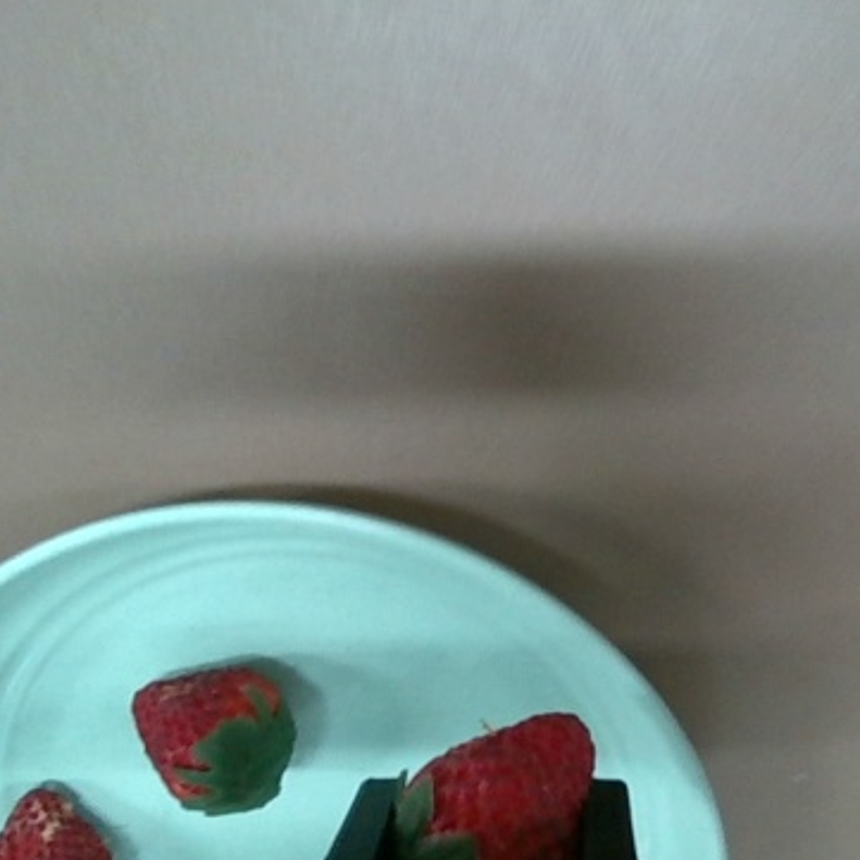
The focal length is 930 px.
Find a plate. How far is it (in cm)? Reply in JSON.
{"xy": [410, 642], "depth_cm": 21.3}
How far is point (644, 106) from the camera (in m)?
0.178
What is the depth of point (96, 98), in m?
0.179
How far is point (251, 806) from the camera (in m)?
0.203
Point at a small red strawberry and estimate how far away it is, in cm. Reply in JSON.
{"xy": [215, 725], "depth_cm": 19.6}
